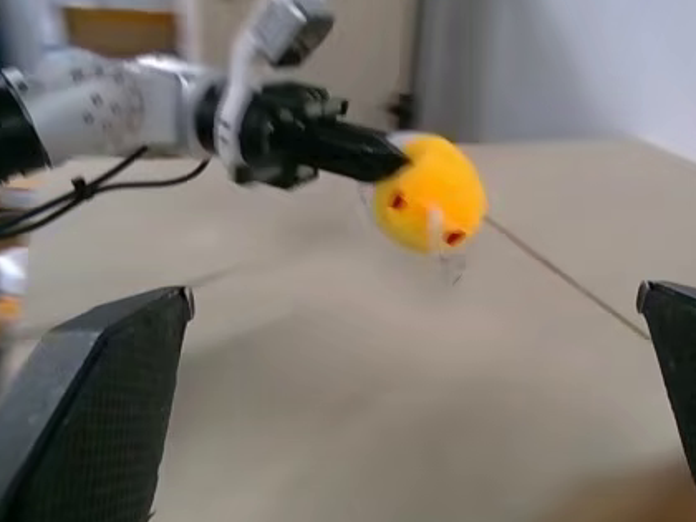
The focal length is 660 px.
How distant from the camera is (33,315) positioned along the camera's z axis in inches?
16.48

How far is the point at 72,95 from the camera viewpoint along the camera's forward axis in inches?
14.97

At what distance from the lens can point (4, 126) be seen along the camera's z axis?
362mm

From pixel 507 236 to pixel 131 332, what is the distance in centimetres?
53.2

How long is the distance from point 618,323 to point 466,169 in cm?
17.4

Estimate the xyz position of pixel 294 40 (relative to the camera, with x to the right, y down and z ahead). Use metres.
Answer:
(-0.031, -0.126, 0.378)

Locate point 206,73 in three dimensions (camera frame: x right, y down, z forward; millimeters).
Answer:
(-87, -116, 411)

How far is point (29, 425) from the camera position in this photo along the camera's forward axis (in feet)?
0.205

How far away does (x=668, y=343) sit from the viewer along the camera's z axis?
94mm

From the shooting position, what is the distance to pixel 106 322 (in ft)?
0.266

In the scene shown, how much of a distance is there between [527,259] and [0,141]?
38.4cm

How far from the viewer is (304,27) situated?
37.3 cm

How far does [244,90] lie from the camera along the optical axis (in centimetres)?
38.4

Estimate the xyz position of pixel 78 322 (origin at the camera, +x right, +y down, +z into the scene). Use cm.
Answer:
(-3.4, 0.8, 8.4)

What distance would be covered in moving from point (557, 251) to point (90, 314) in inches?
20.27

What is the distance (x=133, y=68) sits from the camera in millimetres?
404
